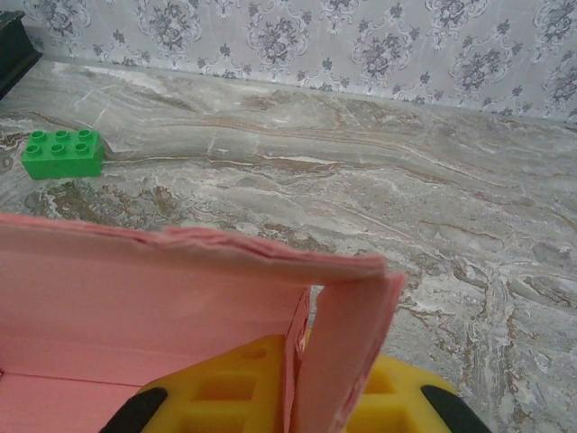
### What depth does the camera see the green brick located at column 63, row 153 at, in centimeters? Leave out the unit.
25.8

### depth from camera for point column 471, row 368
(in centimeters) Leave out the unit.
21.4

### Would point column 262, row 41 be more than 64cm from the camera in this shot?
No.

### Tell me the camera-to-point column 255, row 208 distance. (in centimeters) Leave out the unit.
27.3

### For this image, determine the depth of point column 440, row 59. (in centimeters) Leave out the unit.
38.9

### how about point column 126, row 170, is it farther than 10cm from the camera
Yes.

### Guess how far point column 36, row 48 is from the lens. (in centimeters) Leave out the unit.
37.4

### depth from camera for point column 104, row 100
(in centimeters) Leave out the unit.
33.3

